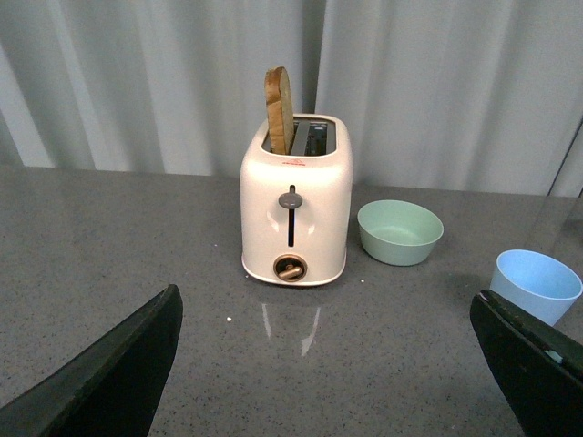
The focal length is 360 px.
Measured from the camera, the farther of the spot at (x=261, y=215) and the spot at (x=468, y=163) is the spot at (x=468, y=163).
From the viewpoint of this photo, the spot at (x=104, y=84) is 65.0 cm away.
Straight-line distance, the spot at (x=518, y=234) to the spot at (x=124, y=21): 73.4 cm.
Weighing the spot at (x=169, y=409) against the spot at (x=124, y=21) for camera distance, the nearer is the spot at (x=169, y=409).
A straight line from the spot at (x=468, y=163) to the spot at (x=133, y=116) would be 64.9 cm long.
